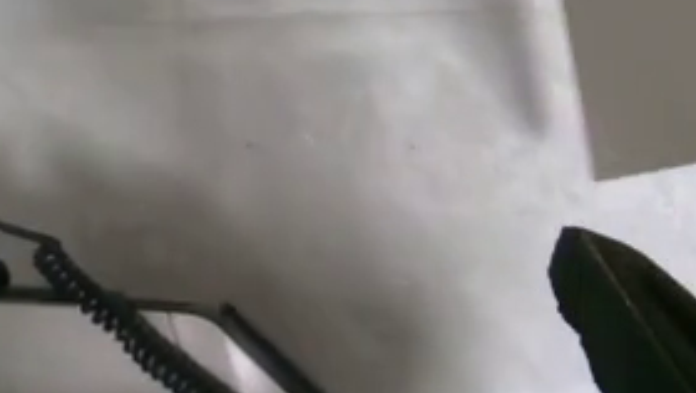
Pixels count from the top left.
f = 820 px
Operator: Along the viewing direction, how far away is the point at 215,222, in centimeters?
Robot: 79.1
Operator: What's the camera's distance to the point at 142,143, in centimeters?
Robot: 79.0
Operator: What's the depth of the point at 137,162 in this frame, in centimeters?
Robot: 79.0
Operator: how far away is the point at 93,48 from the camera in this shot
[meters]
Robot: 0.792
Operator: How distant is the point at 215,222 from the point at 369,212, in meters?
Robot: 0.149
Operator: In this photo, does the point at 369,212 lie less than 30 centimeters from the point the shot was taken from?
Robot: nope
